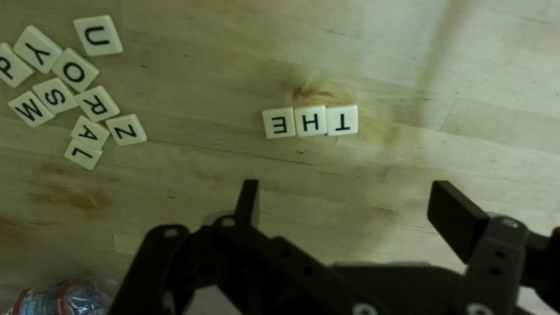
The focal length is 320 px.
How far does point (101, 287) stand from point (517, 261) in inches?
12.45

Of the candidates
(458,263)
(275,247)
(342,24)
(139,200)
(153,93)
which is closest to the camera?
(275,247)

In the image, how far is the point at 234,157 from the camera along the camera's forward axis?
214mm

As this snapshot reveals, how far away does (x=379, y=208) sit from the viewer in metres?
0.24

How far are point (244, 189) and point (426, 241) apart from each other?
0.606ft

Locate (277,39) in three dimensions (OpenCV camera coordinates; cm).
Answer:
(-0.3, -6.3, 17.1)

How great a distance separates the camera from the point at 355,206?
239 mm

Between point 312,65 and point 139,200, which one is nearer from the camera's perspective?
point 312,65

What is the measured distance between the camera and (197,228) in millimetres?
254

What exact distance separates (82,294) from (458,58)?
313 mm

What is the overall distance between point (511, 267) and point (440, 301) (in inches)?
0.87

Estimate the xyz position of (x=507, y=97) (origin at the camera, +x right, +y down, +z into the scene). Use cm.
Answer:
(13.1, -3.6, 18.7)

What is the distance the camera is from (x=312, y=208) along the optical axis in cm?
24.0

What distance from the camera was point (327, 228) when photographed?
25.2 cm

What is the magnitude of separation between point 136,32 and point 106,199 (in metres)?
0.13

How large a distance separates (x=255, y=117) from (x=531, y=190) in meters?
0.20

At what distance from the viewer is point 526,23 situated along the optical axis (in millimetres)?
164

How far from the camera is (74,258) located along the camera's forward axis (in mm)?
277

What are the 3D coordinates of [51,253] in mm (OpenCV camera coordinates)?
(-196, 81, 274)

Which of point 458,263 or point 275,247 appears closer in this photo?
point 275,247

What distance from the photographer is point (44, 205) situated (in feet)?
0.79

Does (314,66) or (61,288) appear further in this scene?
(61,288)

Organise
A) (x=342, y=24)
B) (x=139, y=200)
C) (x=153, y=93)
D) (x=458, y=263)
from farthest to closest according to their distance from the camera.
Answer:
(x=458, y=263) > (x=139, y=200) > (x=153, y=93) > (x=342, y=24)
